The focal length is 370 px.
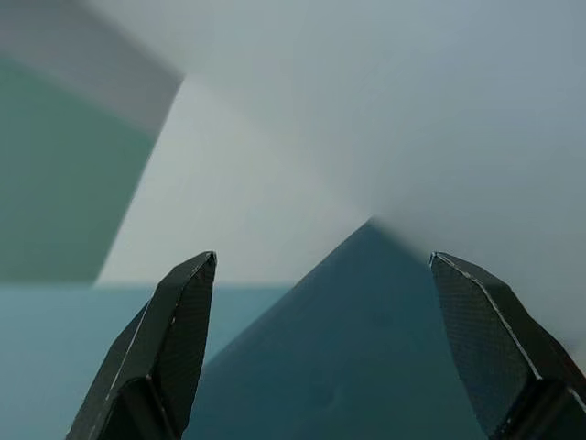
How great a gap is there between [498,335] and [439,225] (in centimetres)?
78.8

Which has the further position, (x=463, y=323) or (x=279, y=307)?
(x=279, y=307)

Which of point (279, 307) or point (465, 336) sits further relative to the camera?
point (279, 307)

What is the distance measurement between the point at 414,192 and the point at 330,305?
316 millimetres

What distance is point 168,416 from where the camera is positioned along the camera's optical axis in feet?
0.234

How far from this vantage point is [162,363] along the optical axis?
0.070 m

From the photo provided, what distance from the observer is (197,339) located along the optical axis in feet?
0.284

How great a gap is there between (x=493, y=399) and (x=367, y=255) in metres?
0.813

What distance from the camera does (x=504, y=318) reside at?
0.076 m

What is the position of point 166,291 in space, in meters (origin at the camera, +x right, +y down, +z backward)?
(-0.029, 0.017, -0.084)

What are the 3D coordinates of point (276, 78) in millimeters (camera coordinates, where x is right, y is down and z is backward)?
(-40, -331, -878)

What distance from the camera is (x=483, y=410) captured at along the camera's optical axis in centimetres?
8.1

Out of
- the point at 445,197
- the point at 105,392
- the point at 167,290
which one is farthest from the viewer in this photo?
the point at 445,197

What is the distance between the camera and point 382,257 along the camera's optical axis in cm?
87.6

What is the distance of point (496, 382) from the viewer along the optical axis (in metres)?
0.076

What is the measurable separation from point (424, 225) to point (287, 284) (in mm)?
354

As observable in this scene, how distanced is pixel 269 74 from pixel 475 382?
2.937ft

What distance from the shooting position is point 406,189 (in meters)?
0.824

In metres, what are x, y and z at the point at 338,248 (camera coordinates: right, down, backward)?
(0.111, 0.081, -0.907)

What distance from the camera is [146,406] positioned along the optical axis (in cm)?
6.8

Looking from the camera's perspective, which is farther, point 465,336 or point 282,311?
point 282,311

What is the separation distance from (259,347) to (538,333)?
0.767 metres

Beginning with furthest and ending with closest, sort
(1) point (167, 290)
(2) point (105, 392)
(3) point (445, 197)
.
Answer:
(3) point (445, 197) > (1) point (167, 290) > (2) point (105, 392)
